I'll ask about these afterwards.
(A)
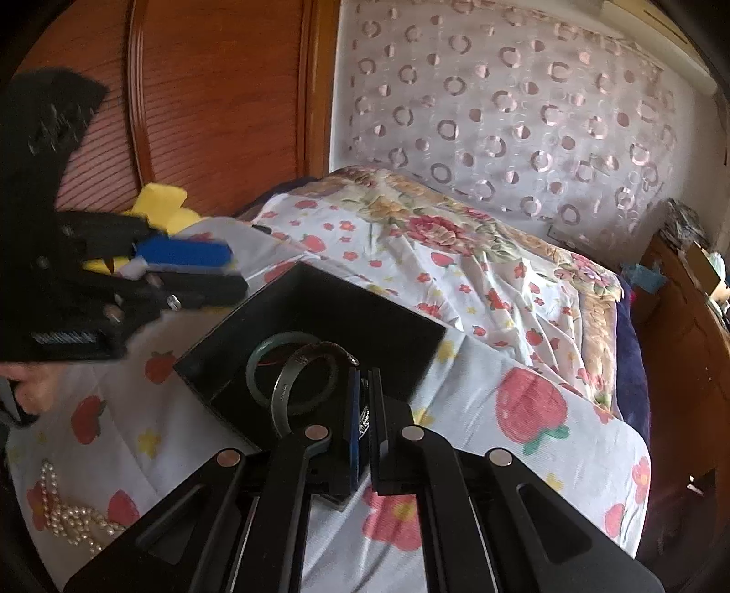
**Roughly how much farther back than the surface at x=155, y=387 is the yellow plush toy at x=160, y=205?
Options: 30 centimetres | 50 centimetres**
30 centimetres

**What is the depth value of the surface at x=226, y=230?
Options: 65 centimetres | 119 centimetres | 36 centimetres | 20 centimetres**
36 centimetres

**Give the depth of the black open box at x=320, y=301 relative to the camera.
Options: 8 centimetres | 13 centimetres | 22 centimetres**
22 centimetres

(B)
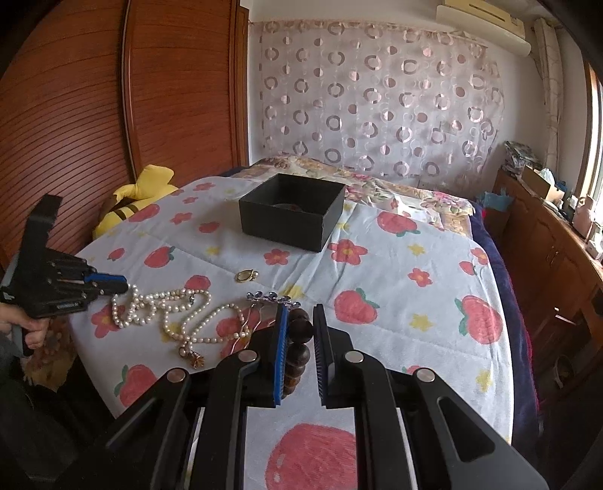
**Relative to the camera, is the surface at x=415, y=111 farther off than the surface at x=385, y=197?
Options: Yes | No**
Yes

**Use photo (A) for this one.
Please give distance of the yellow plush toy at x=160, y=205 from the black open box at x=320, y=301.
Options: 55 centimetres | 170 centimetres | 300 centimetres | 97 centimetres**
55 centimetres

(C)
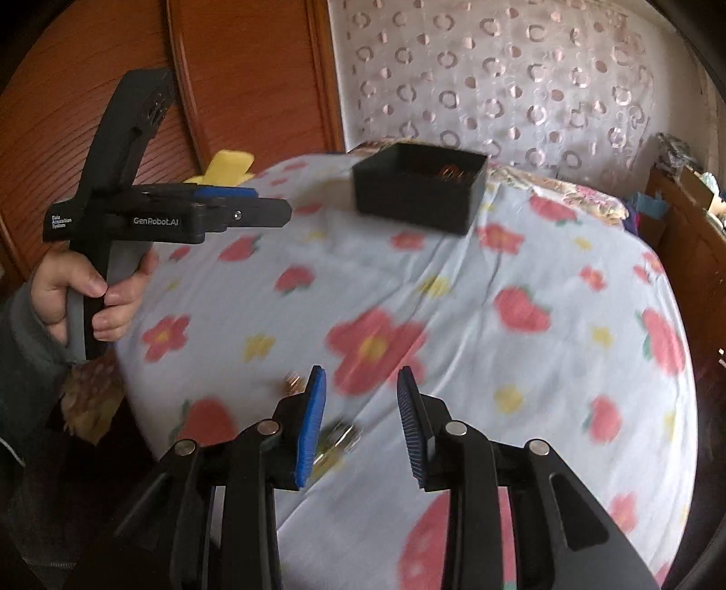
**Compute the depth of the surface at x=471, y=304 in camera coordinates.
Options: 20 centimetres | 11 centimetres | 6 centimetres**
20 centimetres

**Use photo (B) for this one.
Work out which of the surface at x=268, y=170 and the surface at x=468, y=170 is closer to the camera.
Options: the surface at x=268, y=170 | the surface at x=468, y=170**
the surface at x=268, y=170

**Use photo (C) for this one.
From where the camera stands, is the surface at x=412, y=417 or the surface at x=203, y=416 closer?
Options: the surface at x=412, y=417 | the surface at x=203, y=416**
the surface at x=412, y=417

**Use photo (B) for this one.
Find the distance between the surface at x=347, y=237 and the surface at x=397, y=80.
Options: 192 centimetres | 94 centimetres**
192 centimetres

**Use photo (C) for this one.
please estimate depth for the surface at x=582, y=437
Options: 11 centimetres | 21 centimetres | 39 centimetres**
11 centimetres

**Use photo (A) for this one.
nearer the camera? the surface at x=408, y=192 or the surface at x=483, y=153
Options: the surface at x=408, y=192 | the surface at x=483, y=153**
the surface at x=408, y=192

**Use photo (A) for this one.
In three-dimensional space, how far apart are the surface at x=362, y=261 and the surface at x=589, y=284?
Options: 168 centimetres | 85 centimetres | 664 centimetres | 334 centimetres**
85 centimetres

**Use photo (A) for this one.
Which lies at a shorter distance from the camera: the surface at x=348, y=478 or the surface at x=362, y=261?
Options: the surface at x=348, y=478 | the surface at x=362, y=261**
the surface at x=348, y=478

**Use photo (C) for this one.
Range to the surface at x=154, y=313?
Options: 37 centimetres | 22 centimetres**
22 centimetres

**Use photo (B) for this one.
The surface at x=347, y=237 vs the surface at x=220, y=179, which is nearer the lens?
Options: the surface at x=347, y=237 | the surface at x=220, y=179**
the surface at x=347, y=237

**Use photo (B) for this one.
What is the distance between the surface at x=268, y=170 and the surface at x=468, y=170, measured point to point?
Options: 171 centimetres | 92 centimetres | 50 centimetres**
171 centimetres

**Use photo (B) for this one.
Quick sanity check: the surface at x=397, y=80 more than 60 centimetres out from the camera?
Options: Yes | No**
Yes

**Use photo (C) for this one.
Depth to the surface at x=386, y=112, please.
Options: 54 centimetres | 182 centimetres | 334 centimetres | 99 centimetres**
182 centimetres

